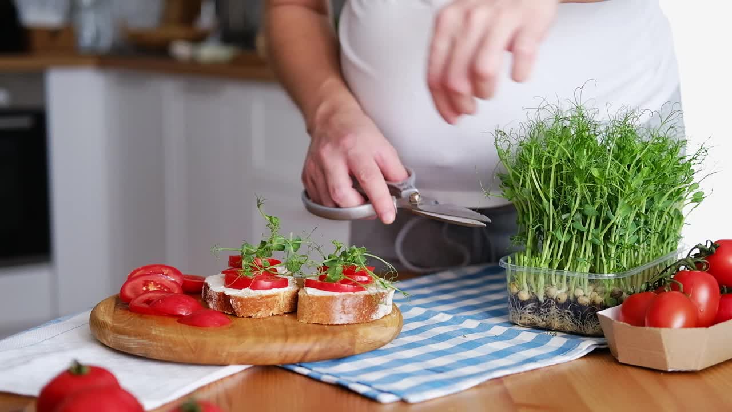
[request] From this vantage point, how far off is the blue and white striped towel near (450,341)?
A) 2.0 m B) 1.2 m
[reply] B
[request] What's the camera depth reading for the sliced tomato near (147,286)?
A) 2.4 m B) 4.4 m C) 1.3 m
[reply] C
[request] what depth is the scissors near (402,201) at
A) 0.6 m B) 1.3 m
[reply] B
